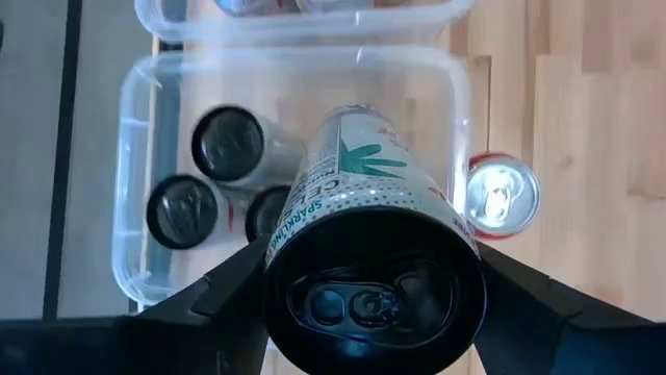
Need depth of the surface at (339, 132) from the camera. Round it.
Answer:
It's 14 cm away.
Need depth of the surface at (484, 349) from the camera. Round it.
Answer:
It's 9 cm away.
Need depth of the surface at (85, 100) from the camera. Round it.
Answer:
It's 137 cm away.
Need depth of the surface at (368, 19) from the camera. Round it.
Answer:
It's 23 cm away.
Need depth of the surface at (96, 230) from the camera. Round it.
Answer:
It's 135 cm away.
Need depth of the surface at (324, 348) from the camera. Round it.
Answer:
It's 8 cm away.
